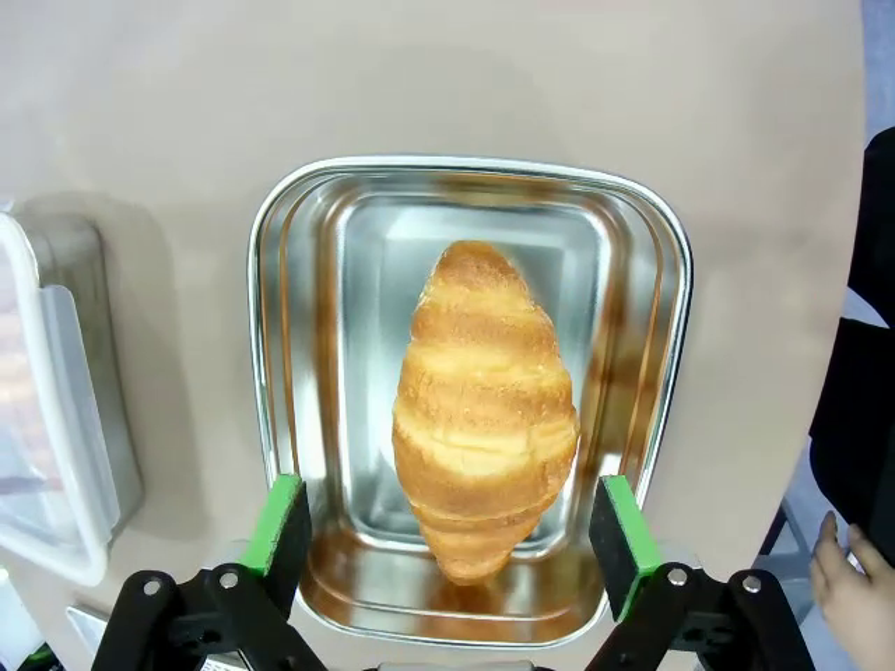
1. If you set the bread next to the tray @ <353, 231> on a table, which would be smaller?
the bread
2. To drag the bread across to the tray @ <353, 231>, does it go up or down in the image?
up
